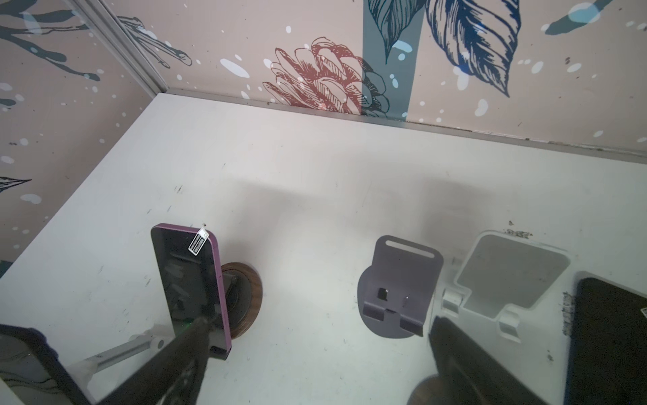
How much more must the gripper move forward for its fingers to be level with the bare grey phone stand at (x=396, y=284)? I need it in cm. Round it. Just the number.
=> 10
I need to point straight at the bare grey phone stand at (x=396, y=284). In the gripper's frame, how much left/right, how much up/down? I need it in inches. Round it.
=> right by 3, then down by 3
